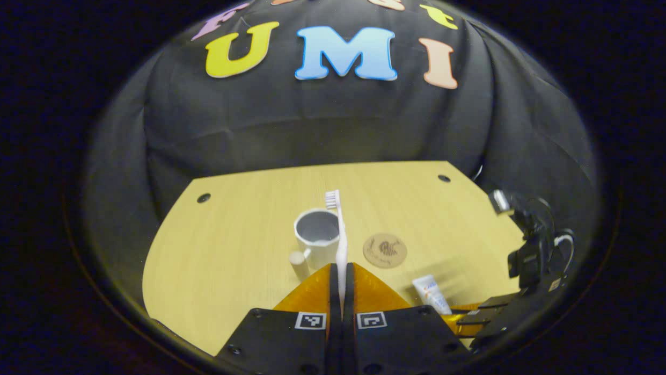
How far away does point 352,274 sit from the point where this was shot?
113 mm.

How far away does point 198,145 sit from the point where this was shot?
638 mm.

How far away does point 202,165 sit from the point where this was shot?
691 mm.

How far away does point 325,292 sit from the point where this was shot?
89 mm.

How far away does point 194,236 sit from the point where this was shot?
342 mm.

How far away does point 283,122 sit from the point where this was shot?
653 mm.

